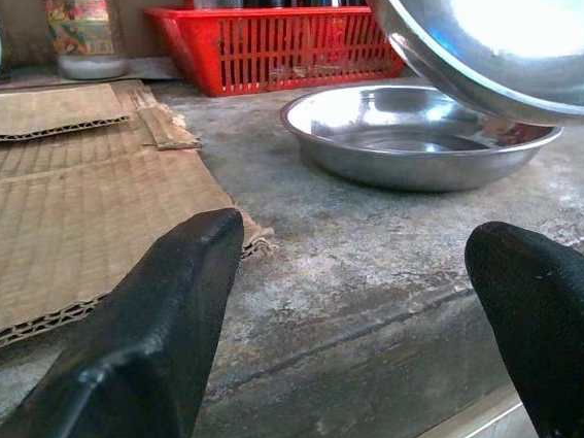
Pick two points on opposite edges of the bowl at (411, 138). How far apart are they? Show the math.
Physical size ≈ 12.8 cm
Edges: (298, 138), (554, 138)
Size in pixels = 554 - 298 = 256 px
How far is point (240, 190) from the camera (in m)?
0.222
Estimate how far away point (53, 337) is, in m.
0.120
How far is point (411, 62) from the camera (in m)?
0.141
